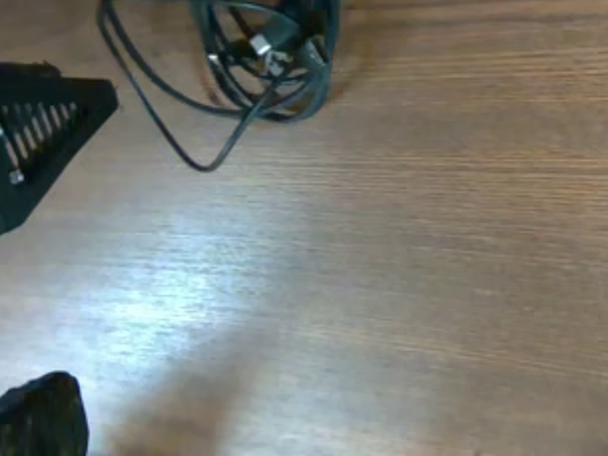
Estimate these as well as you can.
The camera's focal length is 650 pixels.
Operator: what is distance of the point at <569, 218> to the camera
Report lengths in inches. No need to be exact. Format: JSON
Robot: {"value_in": 11}
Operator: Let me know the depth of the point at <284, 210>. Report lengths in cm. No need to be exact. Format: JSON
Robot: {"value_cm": 37}
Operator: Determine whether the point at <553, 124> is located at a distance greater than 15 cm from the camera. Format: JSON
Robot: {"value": true}
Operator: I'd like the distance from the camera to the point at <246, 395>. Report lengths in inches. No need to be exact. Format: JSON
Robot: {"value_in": 17}
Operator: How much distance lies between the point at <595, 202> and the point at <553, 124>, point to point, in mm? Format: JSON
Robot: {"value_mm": 40}
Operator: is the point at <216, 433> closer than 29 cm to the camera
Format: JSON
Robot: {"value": false}
